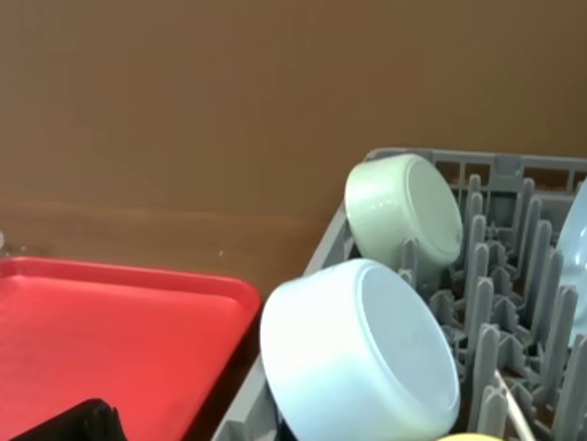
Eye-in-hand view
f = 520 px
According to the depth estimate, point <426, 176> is 432 mm from the camera.
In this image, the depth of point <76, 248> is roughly 609 mm.
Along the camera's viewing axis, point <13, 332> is 466 mm out.
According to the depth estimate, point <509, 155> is 538 mm from the camera.
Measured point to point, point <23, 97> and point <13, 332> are 347 mm apart.
